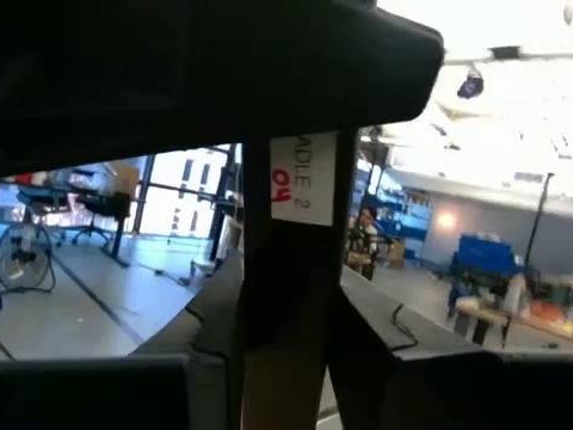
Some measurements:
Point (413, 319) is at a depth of 0.07 metres.
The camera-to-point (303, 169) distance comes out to 0.08 metres.
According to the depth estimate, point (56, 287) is 3.25 metres from the camera.
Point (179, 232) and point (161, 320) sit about 1.65 metres from each other.
